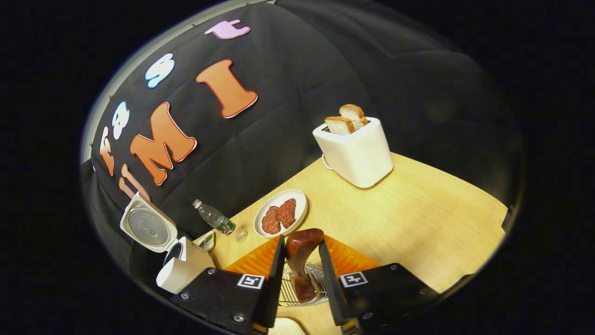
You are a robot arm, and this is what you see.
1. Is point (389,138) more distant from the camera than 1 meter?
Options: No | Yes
No
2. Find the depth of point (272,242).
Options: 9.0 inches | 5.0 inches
5.0 inches
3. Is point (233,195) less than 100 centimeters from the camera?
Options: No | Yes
Yes
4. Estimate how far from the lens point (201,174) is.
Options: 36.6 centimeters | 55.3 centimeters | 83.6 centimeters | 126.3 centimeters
55.3 centimeters
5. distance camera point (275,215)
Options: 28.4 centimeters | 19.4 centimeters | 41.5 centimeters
41.5 centimeters
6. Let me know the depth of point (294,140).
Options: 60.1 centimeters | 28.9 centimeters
60.1 centimeters
